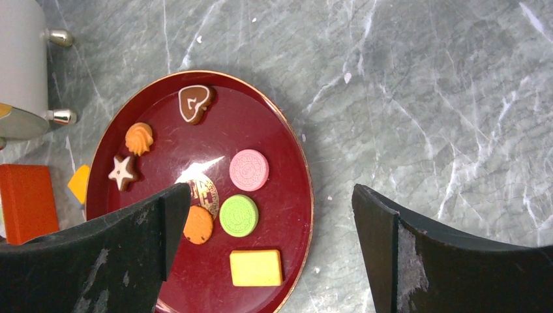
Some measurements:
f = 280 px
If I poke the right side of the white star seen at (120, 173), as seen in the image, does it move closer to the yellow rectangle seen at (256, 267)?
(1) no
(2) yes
(1)
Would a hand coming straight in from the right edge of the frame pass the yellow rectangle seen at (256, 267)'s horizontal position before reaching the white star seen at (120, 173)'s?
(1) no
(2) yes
(2)
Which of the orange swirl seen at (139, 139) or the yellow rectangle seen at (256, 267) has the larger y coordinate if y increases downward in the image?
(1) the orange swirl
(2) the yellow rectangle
(2)
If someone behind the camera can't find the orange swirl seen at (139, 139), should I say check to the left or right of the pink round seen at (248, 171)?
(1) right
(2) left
(2)
